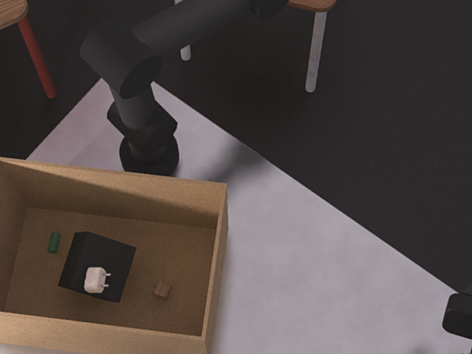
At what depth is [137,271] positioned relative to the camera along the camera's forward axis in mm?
1715

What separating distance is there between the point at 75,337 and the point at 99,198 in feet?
0.840

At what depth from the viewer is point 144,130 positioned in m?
1.607

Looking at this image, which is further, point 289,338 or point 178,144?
point 178,144

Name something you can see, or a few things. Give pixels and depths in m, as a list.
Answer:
- box (97,257): 1.598 m
- cylinder (54,243): 1.716 m

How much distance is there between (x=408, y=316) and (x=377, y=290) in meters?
0.070

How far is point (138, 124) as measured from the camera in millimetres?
1590

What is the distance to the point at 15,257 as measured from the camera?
1.719 meters

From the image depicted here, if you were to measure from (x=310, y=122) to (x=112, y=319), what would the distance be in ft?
3.983

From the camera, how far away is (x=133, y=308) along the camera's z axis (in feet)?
5.540

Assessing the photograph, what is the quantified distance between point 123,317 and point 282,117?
46.89 inches

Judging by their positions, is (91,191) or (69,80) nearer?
(91,191)

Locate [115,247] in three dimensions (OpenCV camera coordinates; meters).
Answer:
(-0.204, 0.119, 1.610)

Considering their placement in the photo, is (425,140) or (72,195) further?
(425,140)

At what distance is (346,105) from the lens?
9.058 feet

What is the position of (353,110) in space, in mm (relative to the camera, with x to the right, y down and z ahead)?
(340, -193, 2755)

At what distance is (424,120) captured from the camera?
2.742 m

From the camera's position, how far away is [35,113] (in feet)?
9.038
